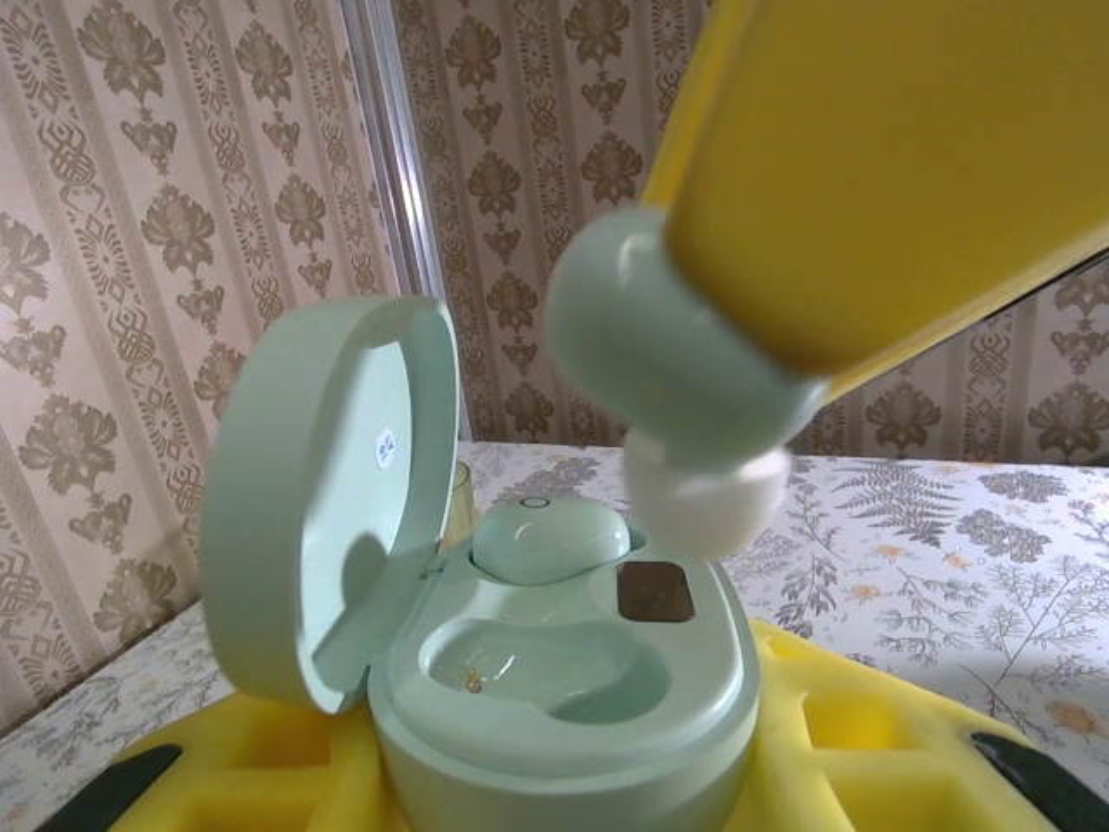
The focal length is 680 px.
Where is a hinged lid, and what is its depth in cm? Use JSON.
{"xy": [298, 562], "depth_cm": 5.0}
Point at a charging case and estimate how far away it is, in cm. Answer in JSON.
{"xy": [586, 701], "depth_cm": 6.6}
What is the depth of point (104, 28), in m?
0.505
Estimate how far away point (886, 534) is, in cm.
52.1
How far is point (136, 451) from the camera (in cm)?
53.4
